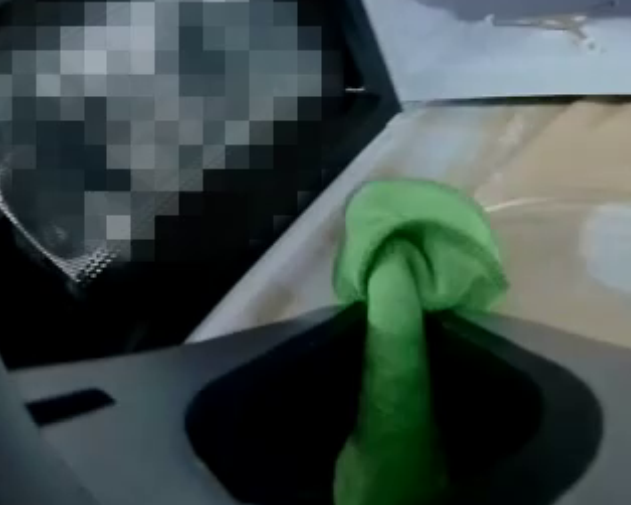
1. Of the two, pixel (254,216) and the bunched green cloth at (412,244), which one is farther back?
Pixel (254,216) is farther.
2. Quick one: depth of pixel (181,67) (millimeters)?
That's 165 millimeters.
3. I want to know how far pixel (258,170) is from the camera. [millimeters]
Roughly 212 millimeters from the viewpoint.
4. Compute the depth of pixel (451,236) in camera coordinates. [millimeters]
It's roughly 98 millimeters from the lens.
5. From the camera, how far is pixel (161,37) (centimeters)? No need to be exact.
It's roughly 15 centimeters from the lens.
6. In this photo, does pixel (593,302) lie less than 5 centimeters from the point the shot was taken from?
no
